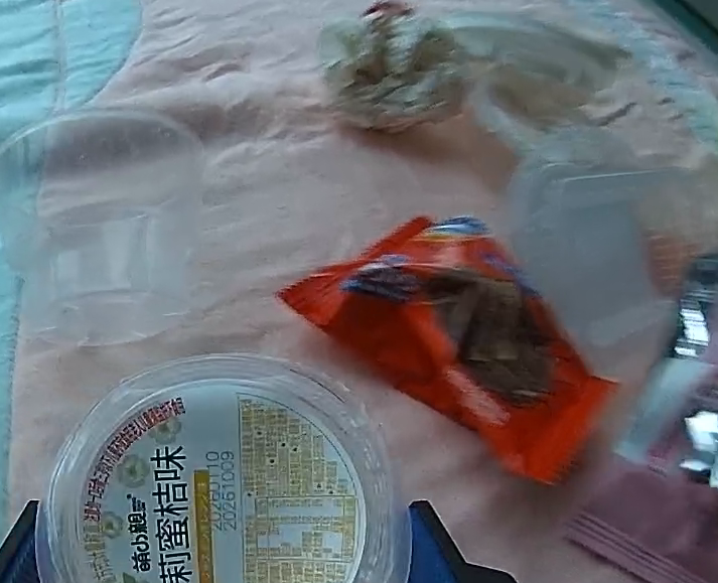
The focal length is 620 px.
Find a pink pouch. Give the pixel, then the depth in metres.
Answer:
(701,475), 0.171 metres

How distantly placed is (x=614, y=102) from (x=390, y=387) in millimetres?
291

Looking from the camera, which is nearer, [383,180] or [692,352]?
[692,352]

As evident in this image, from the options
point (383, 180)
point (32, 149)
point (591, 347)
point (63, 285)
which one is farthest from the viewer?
point (383, 180)

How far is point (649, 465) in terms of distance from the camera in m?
0.175

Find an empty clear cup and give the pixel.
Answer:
(106,222)

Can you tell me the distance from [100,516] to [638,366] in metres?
0.207

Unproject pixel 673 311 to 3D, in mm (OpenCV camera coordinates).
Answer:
(116, 4, 206)

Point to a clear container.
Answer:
(579, 236)

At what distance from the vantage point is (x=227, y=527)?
108 mm

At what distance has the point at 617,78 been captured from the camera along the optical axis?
1.324 feet

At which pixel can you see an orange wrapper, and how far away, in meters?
[457,343], 0.174 meters

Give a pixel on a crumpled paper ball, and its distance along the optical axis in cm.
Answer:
[392,67], 25.1 cm

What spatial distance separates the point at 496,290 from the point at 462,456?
51mm

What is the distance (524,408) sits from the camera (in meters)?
0.168

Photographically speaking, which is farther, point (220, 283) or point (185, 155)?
point (185, 155)

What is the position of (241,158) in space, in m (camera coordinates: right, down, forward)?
(-0.045, -0.052, 0.236)

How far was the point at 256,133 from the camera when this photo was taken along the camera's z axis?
24.8cm

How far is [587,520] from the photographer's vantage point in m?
0.181

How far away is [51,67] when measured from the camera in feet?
0.812

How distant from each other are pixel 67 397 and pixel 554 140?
8.43 inches

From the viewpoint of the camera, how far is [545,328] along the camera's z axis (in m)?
0.189

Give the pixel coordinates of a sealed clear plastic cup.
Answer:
(228,545)
